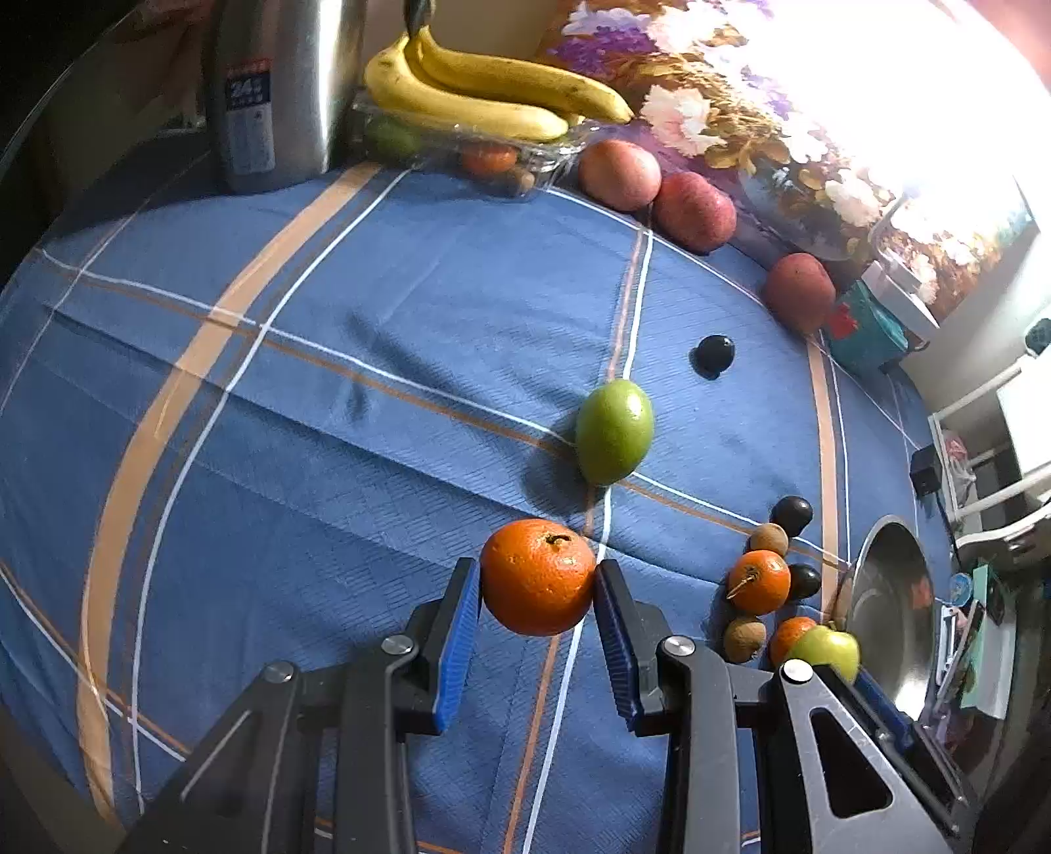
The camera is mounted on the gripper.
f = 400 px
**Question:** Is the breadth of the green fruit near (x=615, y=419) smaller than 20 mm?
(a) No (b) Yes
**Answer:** a

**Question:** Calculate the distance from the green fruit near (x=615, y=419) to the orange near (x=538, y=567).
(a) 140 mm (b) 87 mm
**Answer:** b

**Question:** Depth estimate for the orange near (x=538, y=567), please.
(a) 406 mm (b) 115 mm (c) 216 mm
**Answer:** b

